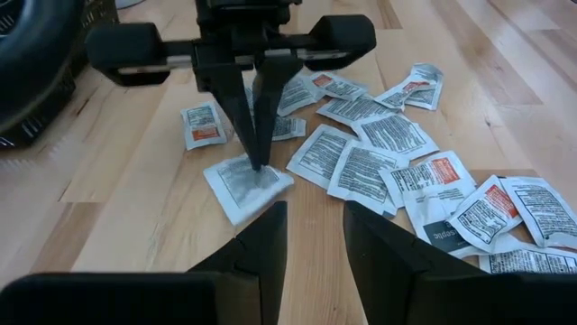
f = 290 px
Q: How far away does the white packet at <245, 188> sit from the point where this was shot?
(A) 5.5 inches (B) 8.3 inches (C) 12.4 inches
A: B
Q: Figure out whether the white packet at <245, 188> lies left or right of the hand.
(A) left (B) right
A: A
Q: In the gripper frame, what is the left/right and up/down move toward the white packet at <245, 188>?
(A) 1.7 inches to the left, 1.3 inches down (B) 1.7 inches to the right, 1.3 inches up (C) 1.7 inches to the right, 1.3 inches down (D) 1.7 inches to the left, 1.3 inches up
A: A
